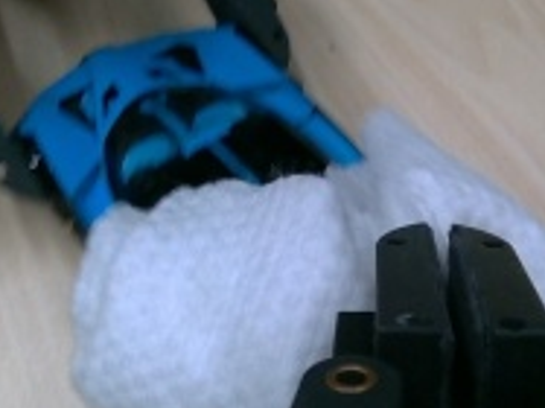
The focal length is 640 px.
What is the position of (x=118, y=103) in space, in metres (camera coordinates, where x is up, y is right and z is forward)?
(0.024, -0.037, 0.164)

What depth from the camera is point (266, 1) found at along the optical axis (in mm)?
179

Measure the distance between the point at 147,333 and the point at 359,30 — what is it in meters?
0.140

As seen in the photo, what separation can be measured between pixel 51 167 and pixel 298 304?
0.087 meters

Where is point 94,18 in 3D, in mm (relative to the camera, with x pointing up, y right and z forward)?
(60, -56, 221)

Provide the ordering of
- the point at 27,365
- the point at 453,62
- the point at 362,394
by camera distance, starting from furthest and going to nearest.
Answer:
the point at 453,62, the point at 27,365, the point at 362,394

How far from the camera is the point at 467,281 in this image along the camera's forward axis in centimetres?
8.3

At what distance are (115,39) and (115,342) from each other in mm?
135

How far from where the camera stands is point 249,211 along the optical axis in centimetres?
11.6

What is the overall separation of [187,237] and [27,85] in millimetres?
118

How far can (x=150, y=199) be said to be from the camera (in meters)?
0.156

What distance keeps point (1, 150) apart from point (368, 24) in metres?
0.118

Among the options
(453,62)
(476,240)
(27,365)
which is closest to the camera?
(476,240)

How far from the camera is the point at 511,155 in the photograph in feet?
0.577

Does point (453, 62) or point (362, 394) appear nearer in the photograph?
point (362, 394)

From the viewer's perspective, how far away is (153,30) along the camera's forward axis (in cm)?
21.7

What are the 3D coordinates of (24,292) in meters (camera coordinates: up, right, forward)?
(-0.022, -0.059, 0.165)

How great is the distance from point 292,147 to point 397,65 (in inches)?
2.24

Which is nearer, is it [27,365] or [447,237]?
[447,237]

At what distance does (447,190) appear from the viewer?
114mm

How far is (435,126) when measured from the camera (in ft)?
0.604

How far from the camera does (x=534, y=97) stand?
0.188 meters
